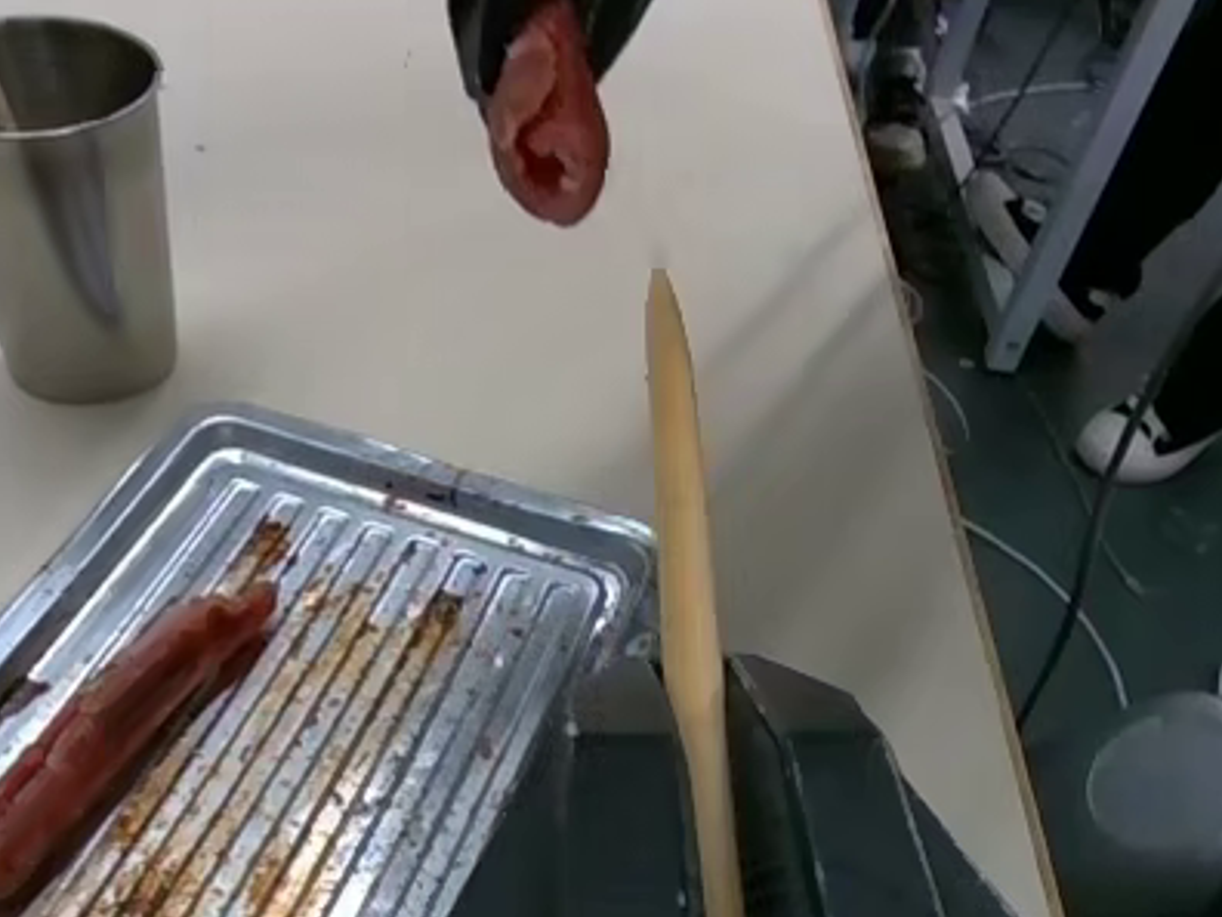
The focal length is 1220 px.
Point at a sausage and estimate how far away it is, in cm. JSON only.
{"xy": [547, 125], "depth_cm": 17.2}
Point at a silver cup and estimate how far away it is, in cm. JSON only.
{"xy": [32, 202], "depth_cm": 29.6}
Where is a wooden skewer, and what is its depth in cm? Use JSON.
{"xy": [686, 646], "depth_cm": 9.7}
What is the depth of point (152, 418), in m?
0.342
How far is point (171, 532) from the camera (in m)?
0.311
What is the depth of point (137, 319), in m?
0.331
